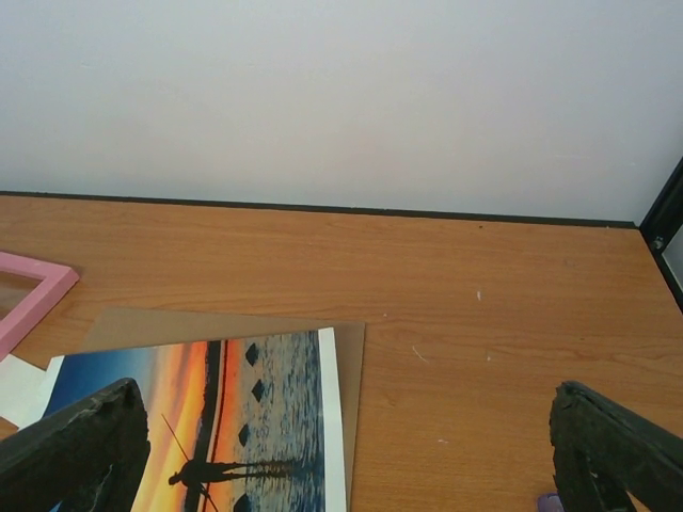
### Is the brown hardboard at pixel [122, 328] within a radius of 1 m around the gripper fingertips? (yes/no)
yes

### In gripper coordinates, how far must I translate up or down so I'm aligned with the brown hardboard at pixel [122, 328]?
0.214 m down

